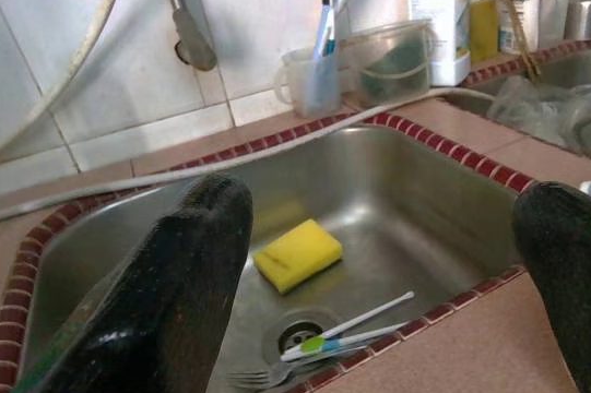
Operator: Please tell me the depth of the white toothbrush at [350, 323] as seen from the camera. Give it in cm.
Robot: 46.6 centimetres.
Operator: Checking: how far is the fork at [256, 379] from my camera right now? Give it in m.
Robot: 0.427 metres.
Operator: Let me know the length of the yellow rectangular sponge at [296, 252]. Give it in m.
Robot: 0.096 metres.
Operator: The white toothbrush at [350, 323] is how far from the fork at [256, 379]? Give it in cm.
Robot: 10.8 centimetres.
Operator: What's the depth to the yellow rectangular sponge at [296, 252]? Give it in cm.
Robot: 54.4 centimetres.
